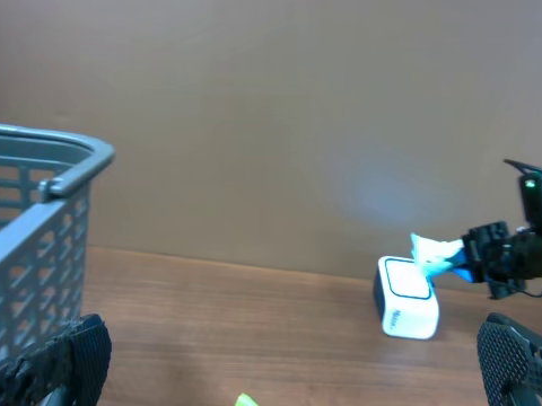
Seen from the camera, the surface at (165,20) lies at a depth of 59 centimeters.
The direct distance between the surface at (166,386) and the surface at (139,229) works out to 35 centimeters.
Measured from the camera, the surface at (313,250) is 73 centimeters away.
